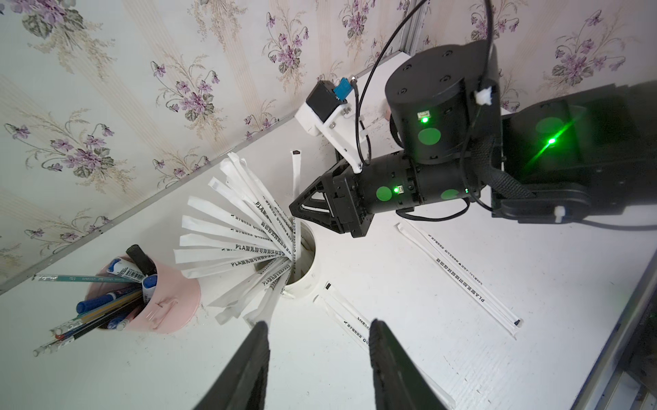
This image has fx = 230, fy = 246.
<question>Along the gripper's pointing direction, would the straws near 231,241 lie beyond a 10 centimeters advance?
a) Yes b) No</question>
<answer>a)</answer>
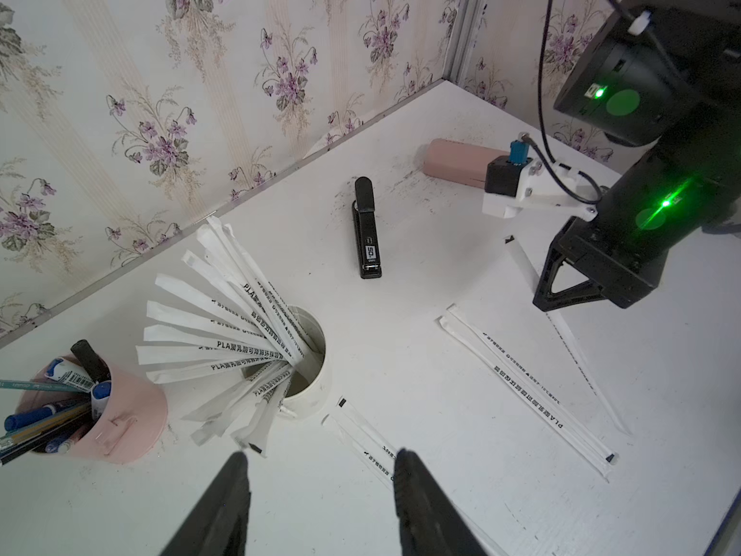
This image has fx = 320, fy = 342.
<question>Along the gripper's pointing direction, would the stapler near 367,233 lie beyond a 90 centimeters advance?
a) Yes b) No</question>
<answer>b)</answer>
